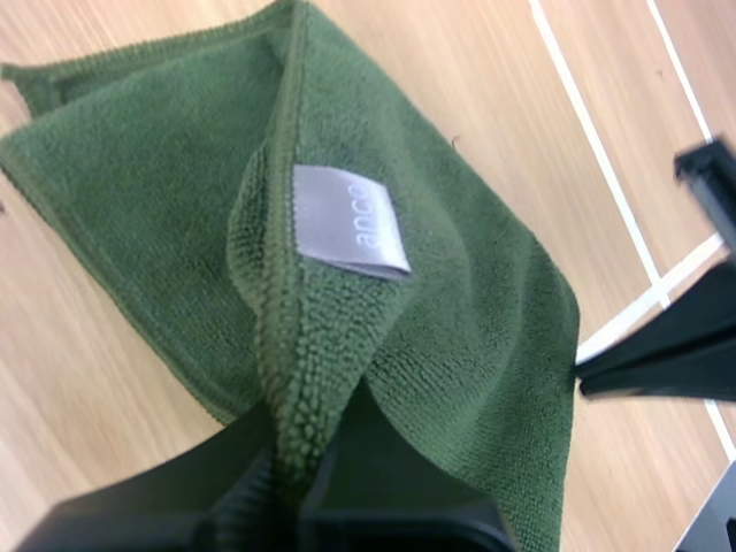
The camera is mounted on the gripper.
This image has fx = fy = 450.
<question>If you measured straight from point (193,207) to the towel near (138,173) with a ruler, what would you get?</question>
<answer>about 21 mm</answer>
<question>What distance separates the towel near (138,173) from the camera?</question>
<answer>about 150 mm</answer>
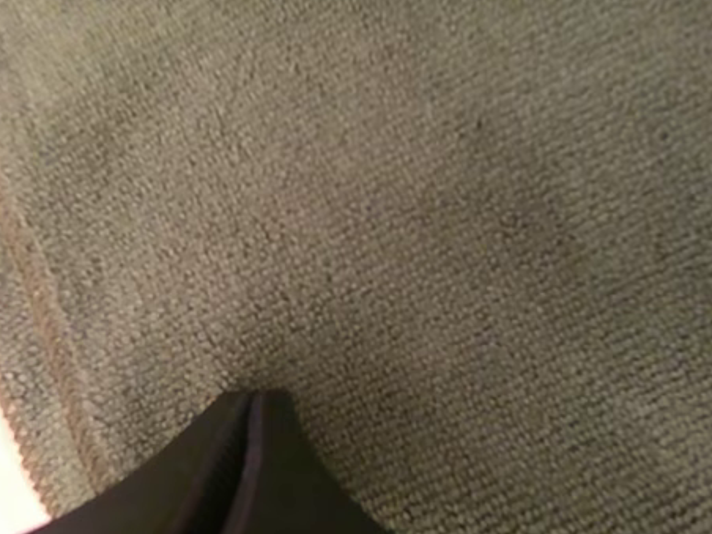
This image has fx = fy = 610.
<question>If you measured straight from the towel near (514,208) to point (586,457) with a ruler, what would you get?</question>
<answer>about 64 mm</answer>
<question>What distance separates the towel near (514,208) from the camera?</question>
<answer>about 159 mm</answer>
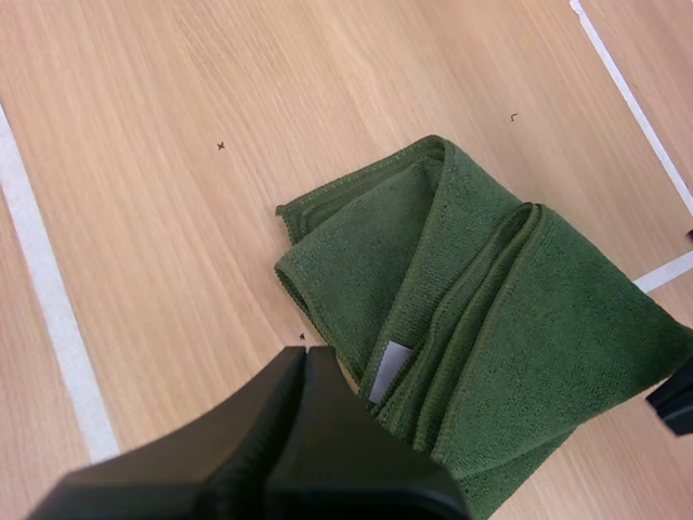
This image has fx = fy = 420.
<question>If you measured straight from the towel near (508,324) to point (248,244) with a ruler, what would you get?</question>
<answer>about 148 mm</answer>
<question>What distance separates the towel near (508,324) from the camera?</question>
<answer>about 222 mm</answer>
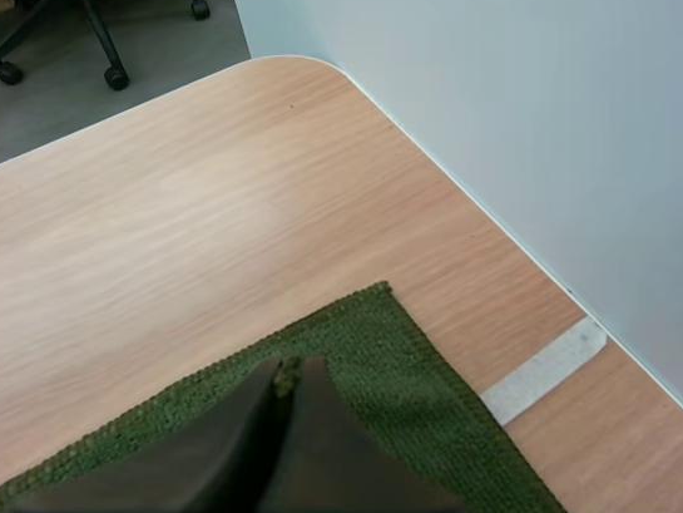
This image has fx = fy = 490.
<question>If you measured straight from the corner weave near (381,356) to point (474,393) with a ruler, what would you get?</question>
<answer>about 33 mm</answer>
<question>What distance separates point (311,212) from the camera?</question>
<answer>about 209 mm</answer>
